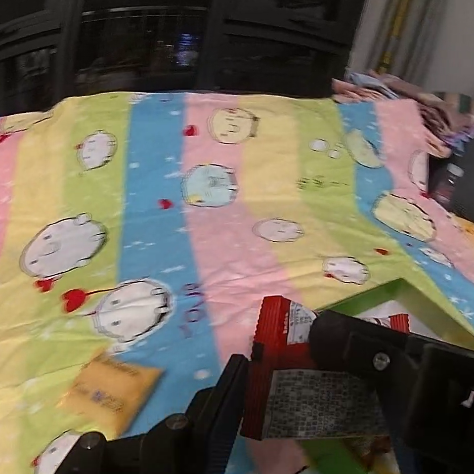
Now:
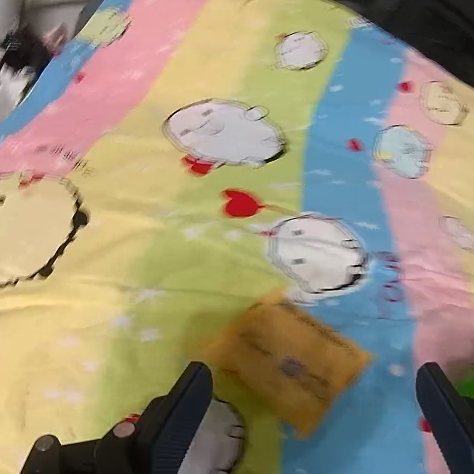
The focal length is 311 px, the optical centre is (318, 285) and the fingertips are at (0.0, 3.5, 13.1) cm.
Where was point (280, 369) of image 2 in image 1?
[92, 399]
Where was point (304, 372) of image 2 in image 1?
[104, 396]
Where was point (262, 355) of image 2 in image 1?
[84, 394]
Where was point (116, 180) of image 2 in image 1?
out of view
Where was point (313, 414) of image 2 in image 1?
[114, 422]
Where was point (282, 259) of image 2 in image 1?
[104, 327]
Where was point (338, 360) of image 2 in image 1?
[125, 382]
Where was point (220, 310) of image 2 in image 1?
[69, 377]
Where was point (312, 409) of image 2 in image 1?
[112, 419]
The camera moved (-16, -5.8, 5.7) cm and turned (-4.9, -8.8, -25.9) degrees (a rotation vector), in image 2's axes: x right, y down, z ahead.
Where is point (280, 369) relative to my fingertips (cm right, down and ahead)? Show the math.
Match in image 1: (92, 399)
Lens distortion: too large to triangulate
Depth by eye ≈ 18.2 cm
Right of the camera ≈ -2.3 cm
Down from the camera ≈ 5.1 cm
Offset = (right, down, depth) - fingertips = (-2.3, 5.1, 18.2) - (0.0, 3.5, 13.1) = (-2.3, 1.6, 5.1) cm
Between the fingers? no
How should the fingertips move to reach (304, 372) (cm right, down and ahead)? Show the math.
Match in image 1: (104, 396)
Lens distortion: too large to triangulate
Depth by eye ≈ 18.3 cm
Right of the camera ≈ -0.9 cm
Down from the camera ≈ 5.3 cm
Offset = (right, down, depth) - fingertips = (-0.9, 5.3, 18.3) - (0.0, 3.5, 13.1) = (-0.9, 1.8, 5.2) cm
Between the fingers? no
